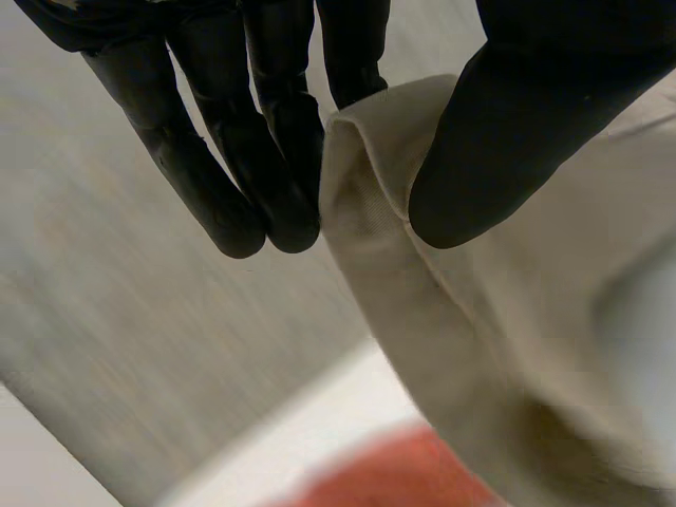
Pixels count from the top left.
(1) Which is more close to camera, the spot at pixel column 209, row 421 or the spot at pixel column 92, row 133?
Solution: the spot at pixel column 92, row 133
(2) Is the gap between the camera and the spot at pixel column 68, row 421 smaller than 40 inches? True or false?
Solution: true
(3) What's the length of the vector from the spot at pixel column 209, row 421 to the spot at pixel column 356, row 417?
Solution: 9.7 inches
(4) how about the spot at pixel column 59, row 448, is it farther than 10 inches from the camera
True or false?
Solution: true
